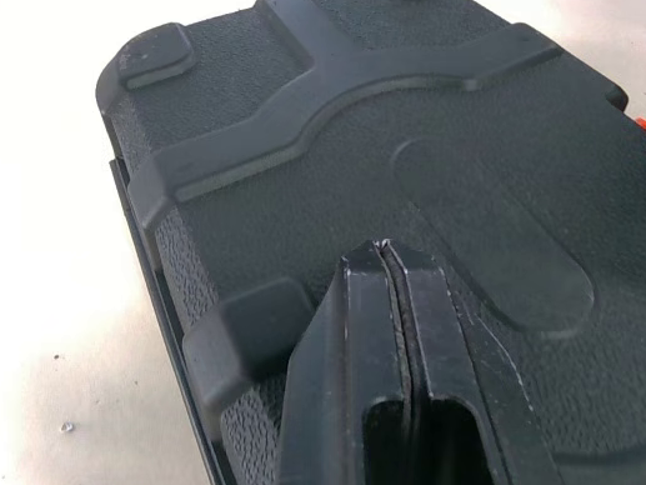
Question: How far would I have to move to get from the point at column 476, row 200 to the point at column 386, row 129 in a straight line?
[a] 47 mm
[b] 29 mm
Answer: b

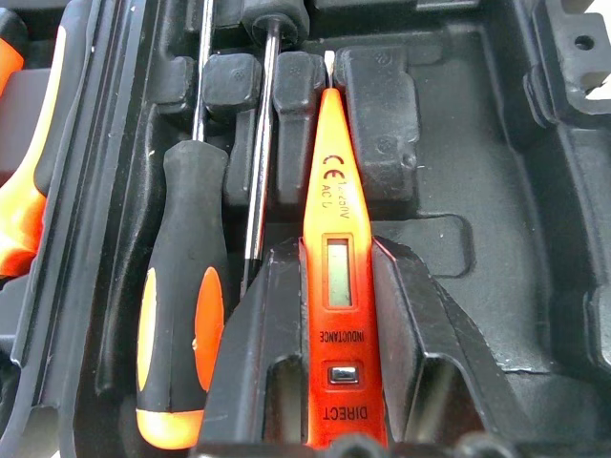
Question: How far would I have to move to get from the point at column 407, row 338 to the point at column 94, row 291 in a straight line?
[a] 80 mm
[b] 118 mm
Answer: a

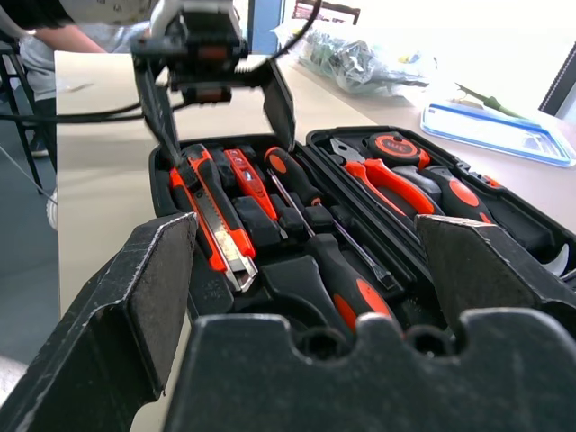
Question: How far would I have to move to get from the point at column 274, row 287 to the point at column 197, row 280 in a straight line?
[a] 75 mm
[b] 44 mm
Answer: b

